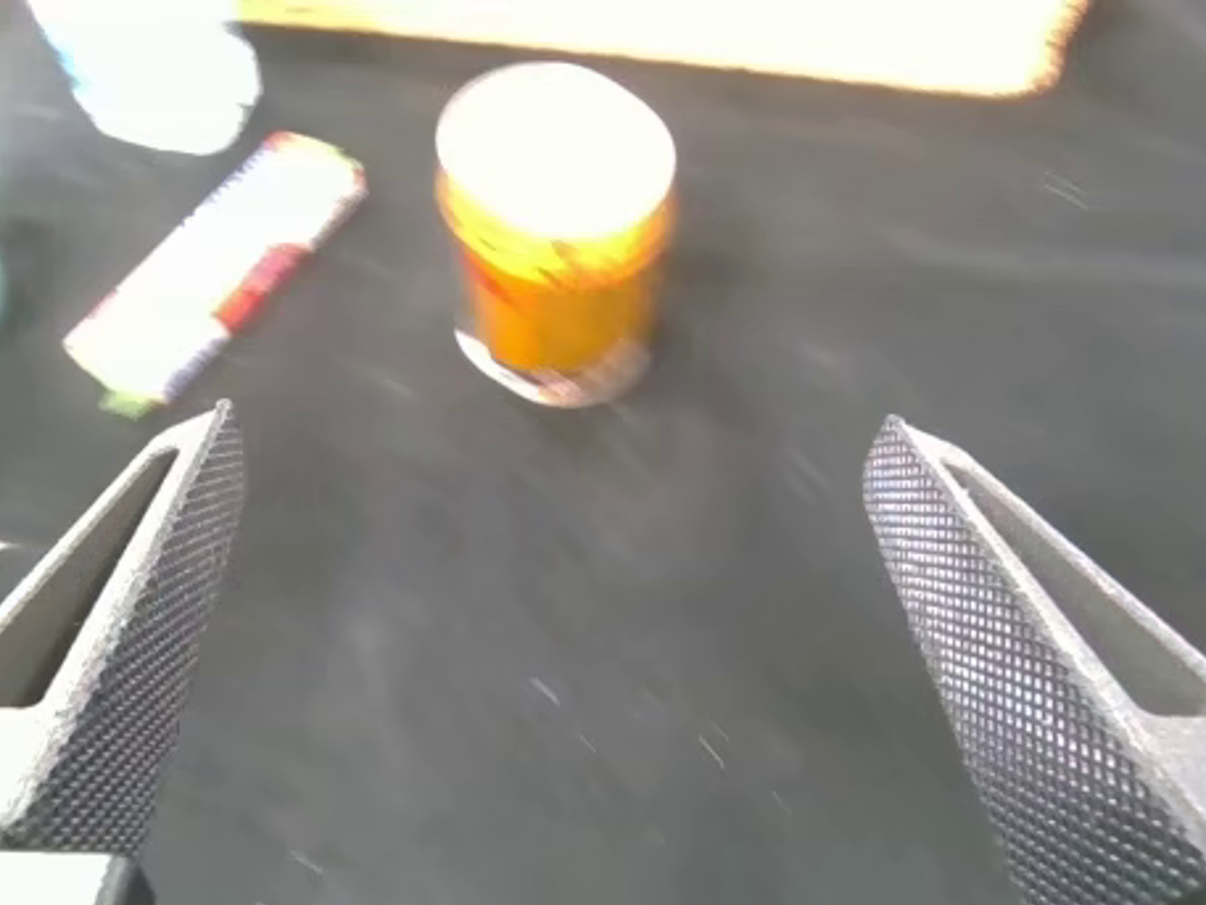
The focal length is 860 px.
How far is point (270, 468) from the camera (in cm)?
30.5
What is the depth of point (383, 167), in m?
0.364
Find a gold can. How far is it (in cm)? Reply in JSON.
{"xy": [558, 236], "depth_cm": 23.5}
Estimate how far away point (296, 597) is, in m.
0.282
